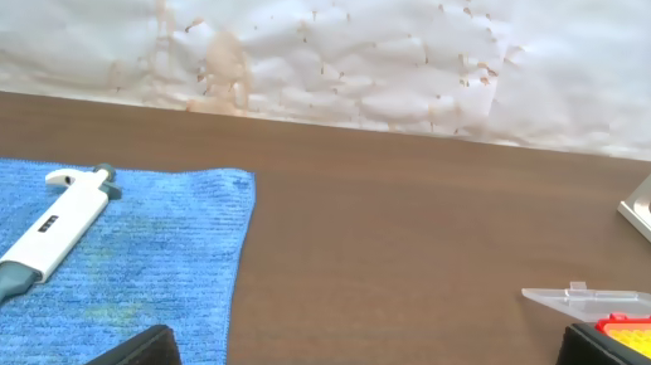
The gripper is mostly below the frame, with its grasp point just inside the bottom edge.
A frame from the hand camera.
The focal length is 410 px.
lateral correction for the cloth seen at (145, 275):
left
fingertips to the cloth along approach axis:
16.8 cm
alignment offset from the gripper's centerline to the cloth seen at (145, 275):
17.3 cm to the left, 11.5 cm down
